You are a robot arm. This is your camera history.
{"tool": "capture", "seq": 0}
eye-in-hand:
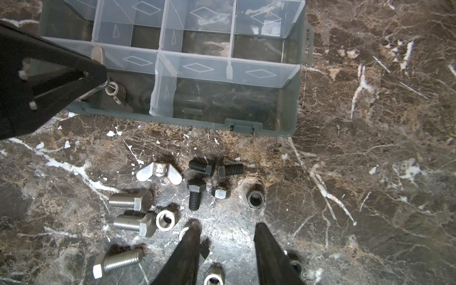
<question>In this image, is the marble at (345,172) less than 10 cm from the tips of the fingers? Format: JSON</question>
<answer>{"result": false}</answer>
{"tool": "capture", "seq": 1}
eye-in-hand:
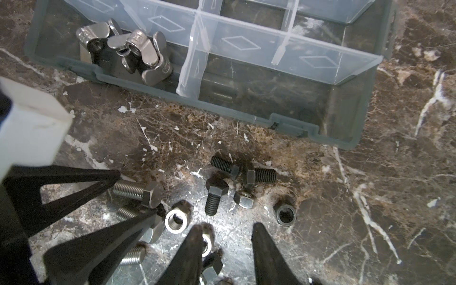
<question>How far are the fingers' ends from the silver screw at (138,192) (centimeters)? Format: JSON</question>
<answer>{"result_cm": 11.7}</answer>
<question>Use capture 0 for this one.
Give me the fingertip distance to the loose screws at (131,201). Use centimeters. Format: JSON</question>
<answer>{"result_cm": 15.9}</answer>
